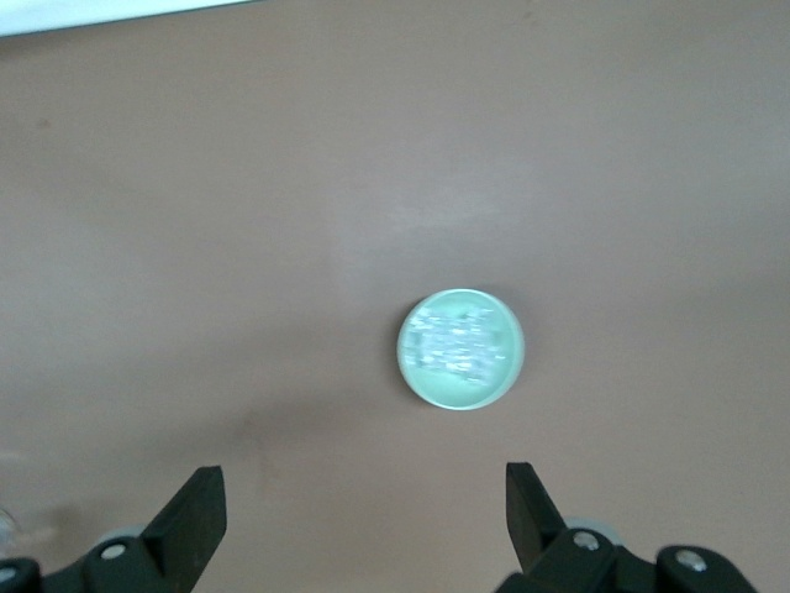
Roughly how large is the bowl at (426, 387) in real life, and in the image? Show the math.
Real span ≈ 14.2 cm
Edge pixels: (396, 349), (523, 349)
Span in pixels = 523 − 396 = 127 px
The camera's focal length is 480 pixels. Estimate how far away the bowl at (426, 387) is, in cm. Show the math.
Distance from the camera = focal length × real span / span in pixels = 480 × 14.2 / 127 = 53.7 cm
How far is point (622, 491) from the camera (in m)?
0.605
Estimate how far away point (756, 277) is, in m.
0.601
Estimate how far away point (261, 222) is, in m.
0.552
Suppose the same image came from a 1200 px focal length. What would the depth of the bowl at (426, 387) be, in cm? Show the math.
Distance from the camera = focal length × real span / span in pixels = 1200 × 14.2 / 127 = 134.2 cm
